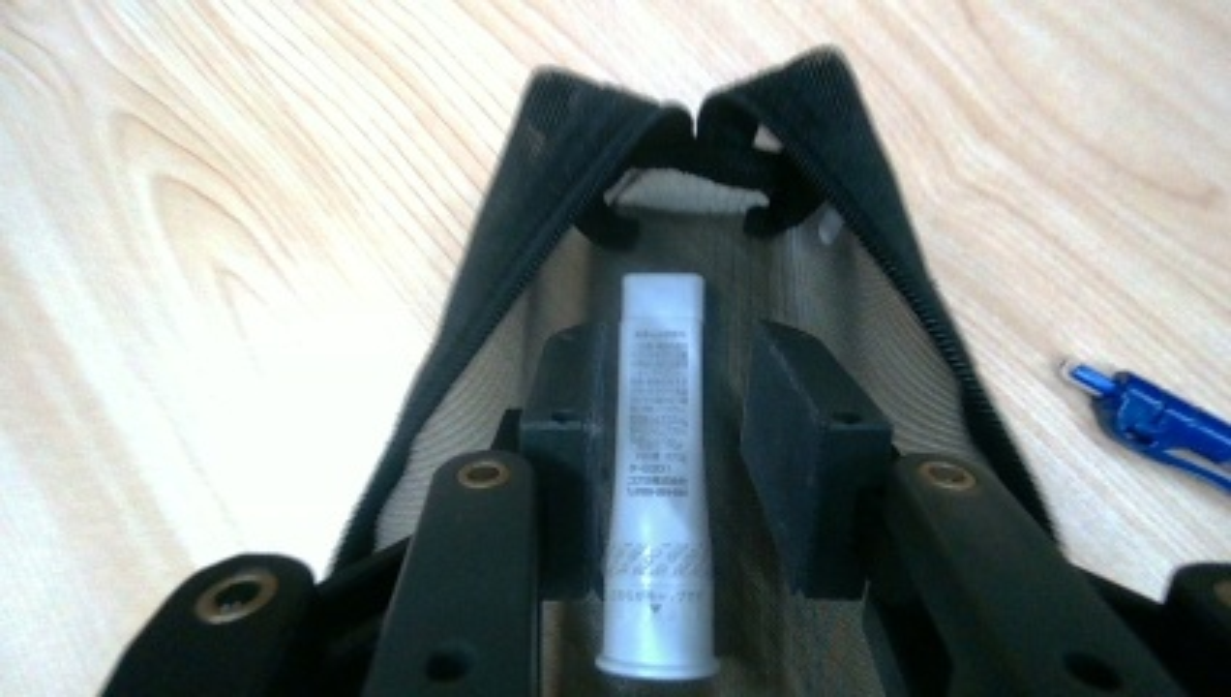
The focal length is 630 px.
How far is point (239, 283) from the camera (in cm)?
18.1
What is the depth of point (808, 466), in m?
0.077
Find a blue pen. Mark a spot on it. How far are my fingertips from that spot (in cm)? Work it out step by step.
Where the fingertips would meet: at (664, 384), depth ≈ 11.2 cm
Blue pen: at (1177, 434), depth ≈ 14.8 cm
Ahead = object depth - fingertip depth = 14.8 - 11.2 = 3.6 cm
Right of the fingertips ≈ 12.4 cm
Down from the fingertips ≈ 1.4 cm
Distance = √(ahead² + right² + down²) = √(3.6² + 12.4² + 1.4²) = 13.0 cm
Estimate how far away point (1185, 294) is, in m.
0.164
